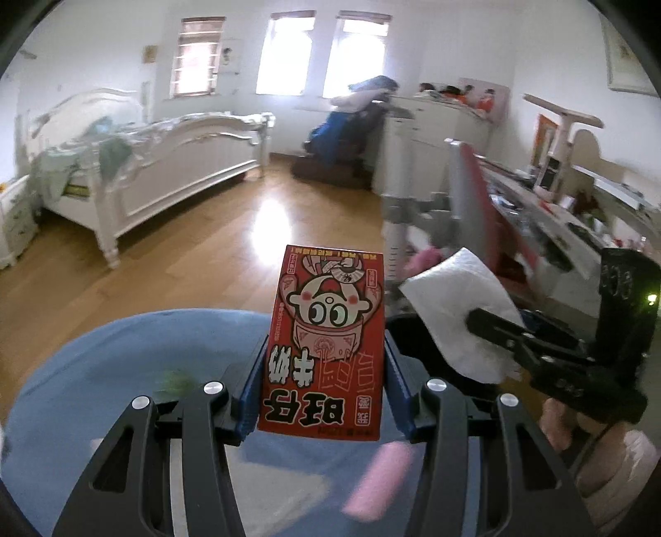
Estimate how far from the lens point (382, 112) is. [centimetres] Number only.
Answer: 215.6
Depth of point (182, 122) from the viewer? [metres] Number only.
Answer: 1.188
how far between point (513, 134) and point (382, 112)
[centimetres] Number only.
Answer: 131.2
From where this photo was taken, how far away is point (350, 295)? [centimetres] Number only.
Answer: 10.4
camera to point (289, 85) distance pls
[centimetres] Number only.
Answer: 275.8
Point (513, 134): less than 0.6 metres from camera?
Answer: no
